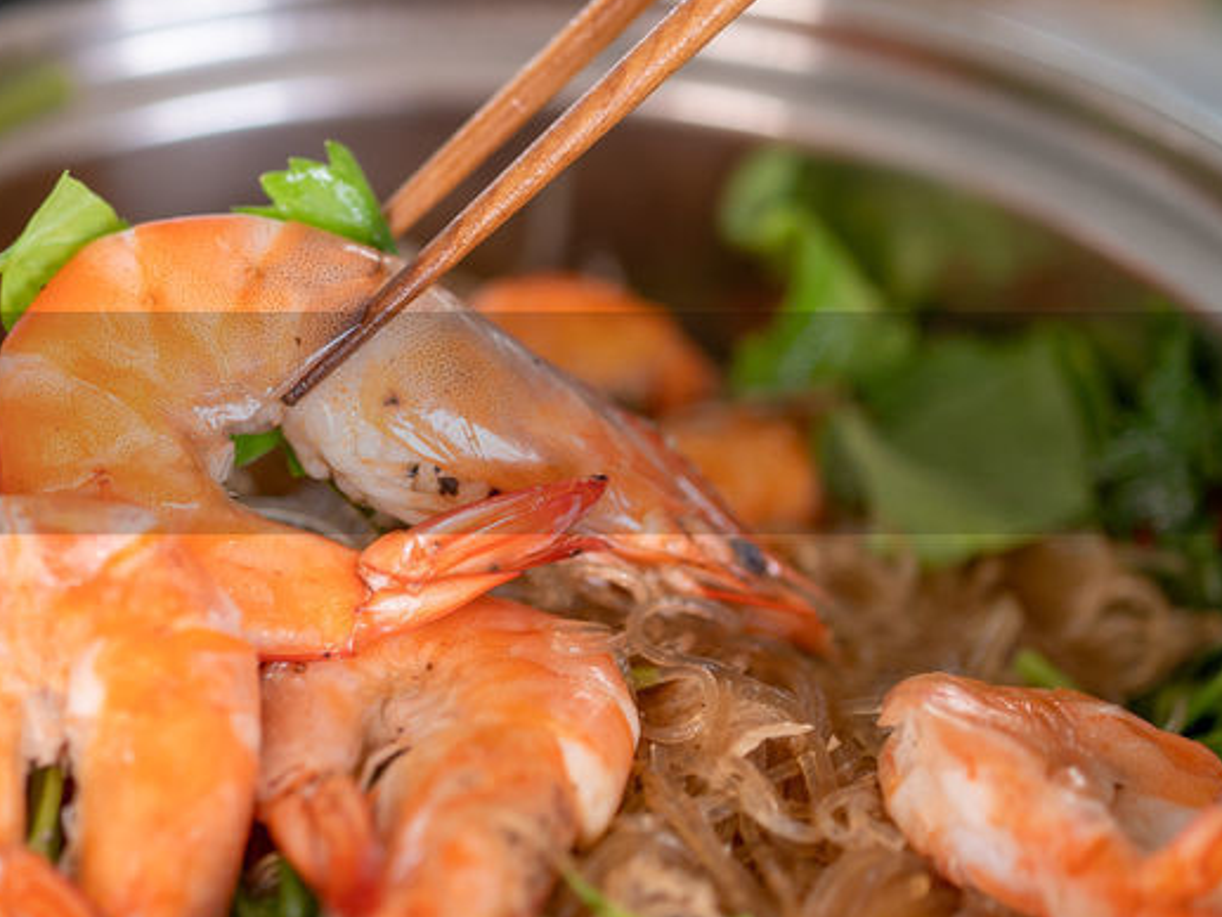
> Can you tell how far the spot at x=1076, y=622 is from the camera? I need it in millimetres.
Depth: 331 millimetres.
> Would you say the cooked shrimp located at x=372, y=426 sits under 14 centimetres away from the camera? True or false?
false
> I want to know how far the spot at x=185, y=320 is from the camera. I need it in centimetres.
The camera is 30.0 centimetres from the spot at x=185, y=320.
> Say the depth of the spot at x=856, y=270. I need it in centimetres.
I'd estimate 35.1 centimetres.
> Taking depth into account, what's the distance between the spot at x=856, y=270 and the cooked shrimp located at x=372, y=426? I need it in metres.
roughly 0.072 metres
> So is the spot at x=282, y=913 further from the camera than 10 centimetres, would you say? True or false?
true
